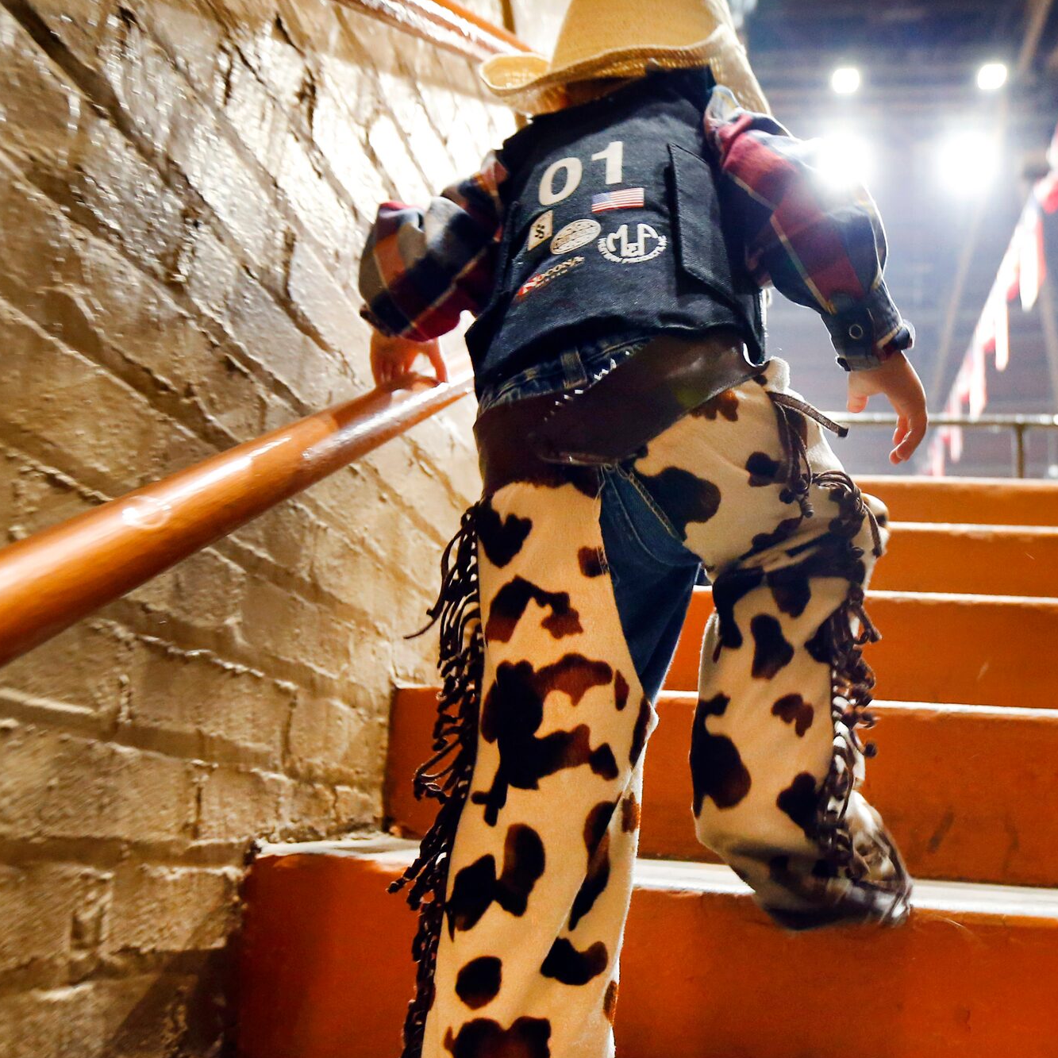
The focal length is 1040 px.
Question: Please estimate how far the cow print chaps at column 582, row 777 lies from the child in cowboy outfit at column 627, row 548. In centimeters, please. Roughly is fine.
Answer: about 21 centimeters

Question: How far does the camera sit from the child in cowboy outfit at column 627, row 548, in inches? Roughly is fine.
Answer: about 37 inches

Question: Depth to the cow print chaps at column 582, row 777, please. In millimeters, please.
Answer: about 848 millimeters

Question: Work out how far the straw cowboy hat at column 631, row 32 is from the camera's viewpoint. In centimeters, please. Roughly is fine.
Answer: about 96 centimeters

